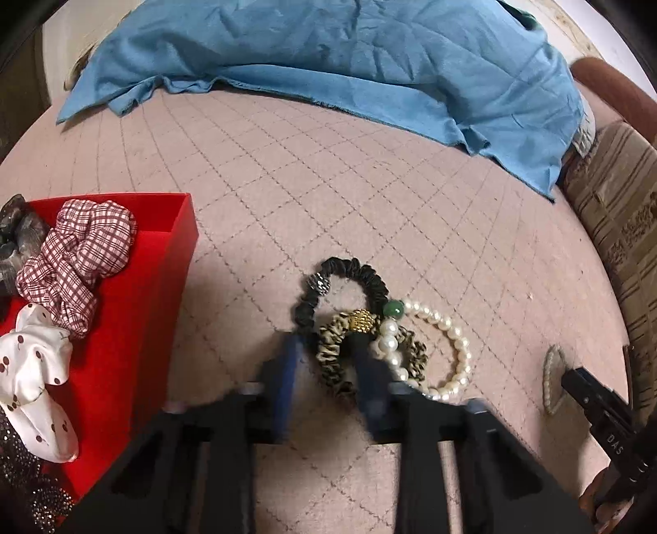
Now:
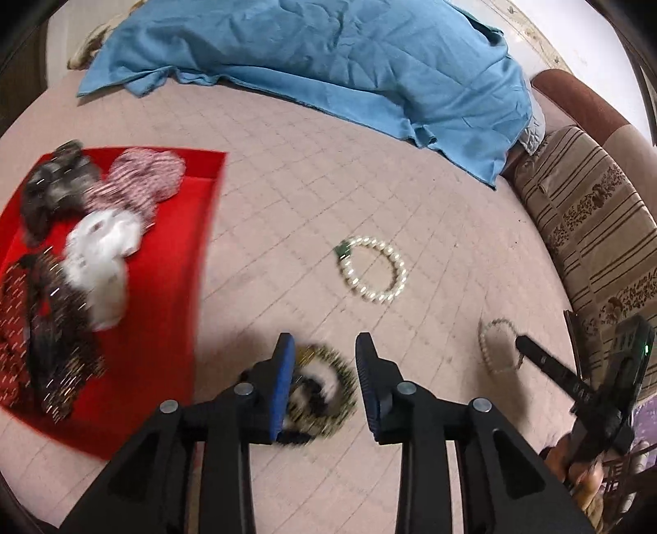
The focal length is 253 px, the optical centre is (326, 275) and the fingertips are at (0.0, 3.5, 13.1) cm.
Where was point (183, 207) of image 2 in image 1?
[136, 282]
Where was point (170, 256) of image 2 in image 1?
[113, 370]
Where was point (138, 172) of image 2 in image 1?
[72, 240]
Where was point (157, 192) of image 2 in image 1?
[91, 270]
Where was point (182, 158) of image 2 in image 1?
[128, 209]
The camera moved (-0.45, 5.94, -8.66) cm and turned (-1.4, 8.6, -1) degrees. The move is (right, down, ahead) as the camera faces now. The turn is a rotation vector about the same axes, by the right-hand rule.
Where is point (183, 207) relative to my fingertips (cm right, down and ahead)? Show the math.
In image 1: (136, 282)
Lens distortion: too large to triangulate
Estimated depth ≈ 18.5 cm
Right of the camera ≈ -12.1 cm
Down from the camera ≈ -5.8 cm
Offset = (right, down, depth) − fingertips = (-12.1, -5.8, 18.5) − (0.0, 3.5, 13.1) = (-12.1, -9.3, 5.4) cm
Between the fingers? no
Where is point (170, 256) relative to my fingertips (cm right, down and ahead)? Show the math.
In image 1: (113, 370)
Lens distortion: too large to triangulate
Estimated depth ≈ 16.1 cm
Right of the camera ≈ -11.5 cm
Down from the camera ≈ -1.4 cm
Offset = (right, down, depth) − fingertips = (-11.5, -1.4, 16.1) − (0.0, 3.5, 13.1) = (-11.5, -4.9, 3.0) cm
Between the fingers? no
